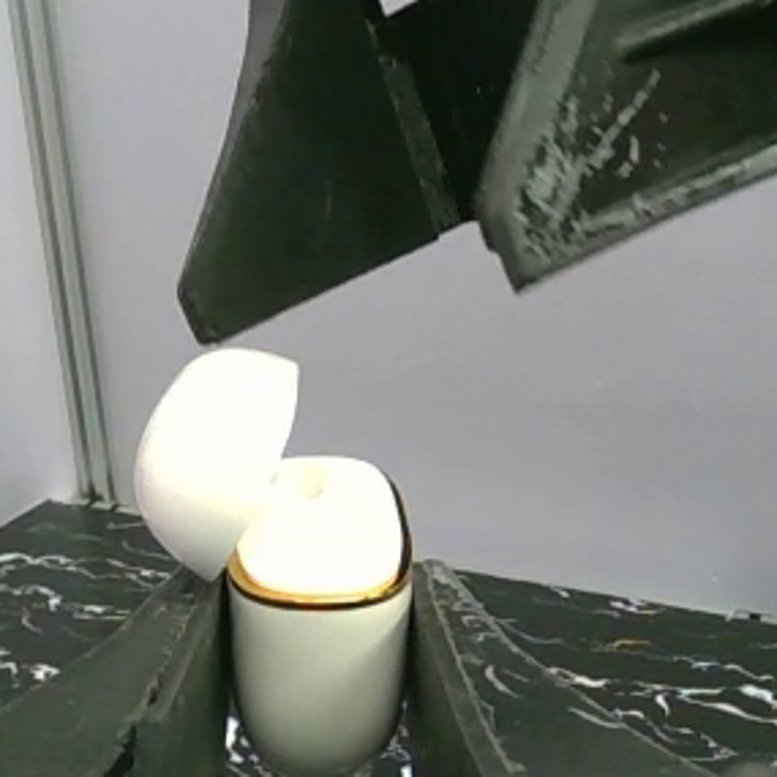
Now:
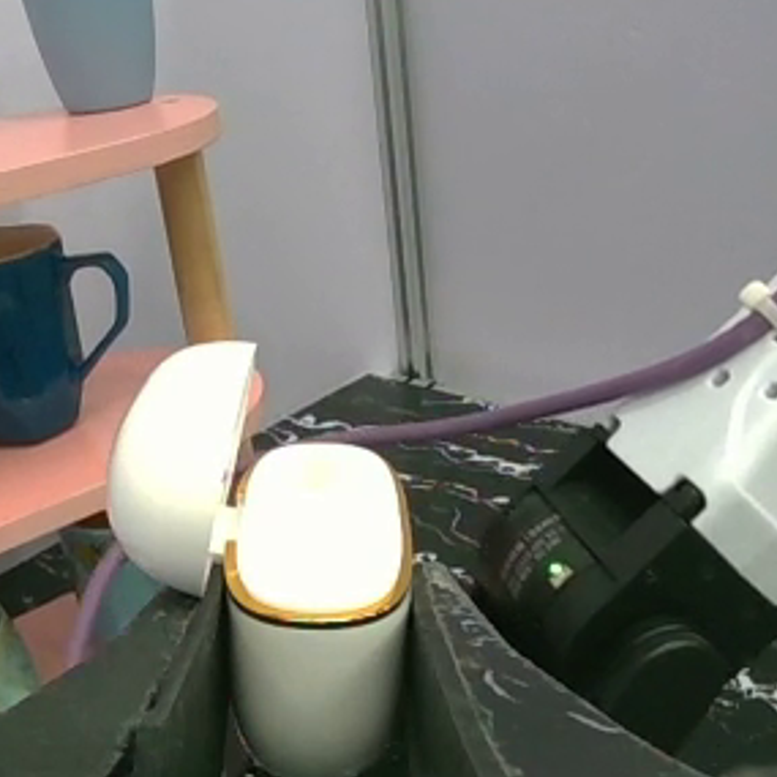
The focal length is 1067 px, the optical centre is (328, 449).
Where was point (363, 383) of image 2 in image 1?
[42, 509]
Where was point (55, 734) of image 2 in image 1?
on the gripper
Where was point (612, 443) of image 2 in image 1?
hidden
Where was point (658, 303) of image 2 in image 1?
[341, 412]
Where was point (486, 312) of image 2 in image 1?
hidden
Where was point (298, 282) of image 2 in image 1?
out of view
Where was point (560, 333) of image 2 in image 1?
hidden
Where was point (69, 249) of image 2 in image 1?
out of view
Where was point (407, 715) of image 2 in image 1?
on the gripper
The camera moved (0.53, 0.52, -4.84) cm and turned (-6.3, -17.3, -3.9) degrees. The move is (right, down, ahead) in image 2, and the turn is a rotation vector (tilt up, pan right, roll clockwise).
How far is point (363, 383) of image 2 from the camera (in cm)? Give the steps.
Same point in image 1: (42, 509)
Lens distortion: small
Corrected for the turn = (42, 509) rotated by (6.3, 17.3, 3.9) degrees = (371, 383)
Disparity in x = 371 − 363 = 8 px, too small to triangulate
Estimated depth ≈ 112.6 cm
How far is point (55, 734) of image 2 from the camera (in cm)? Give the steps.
Same point in image 1: it moves with the camera, so can't triangulate
Estimated depth ≈ 8.4 cm
